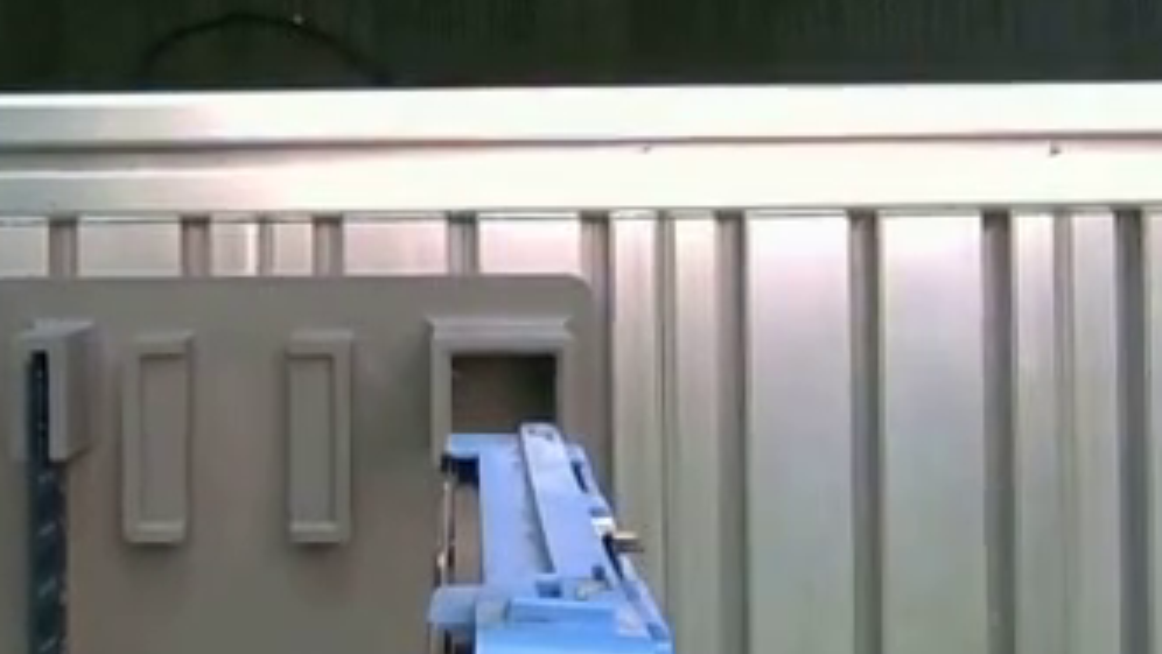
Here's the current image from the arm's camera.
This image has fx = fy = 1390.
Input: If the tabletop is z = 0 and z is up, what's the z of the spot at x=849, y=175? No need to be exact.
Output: About 0 in
